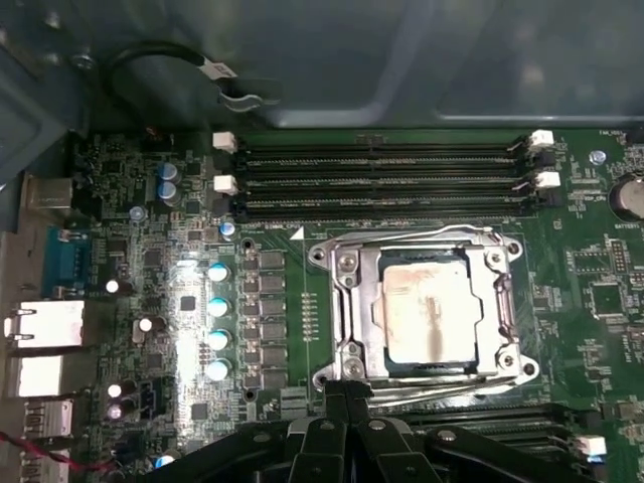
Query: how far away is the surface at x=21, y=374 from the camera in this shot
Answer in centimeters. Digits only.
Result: 14.1
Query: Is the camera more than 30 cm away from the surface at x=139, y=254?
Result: no
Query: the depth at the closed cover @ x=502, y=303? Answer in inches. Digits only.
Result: 7.1
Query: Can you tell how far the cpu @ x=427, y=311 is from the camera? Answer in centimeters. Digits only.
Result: 17.6
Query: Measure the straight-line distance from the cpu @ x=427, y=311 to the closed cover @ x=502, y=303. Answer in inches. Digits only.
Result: 1.4
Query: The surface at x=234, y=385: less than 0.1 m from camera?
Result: no
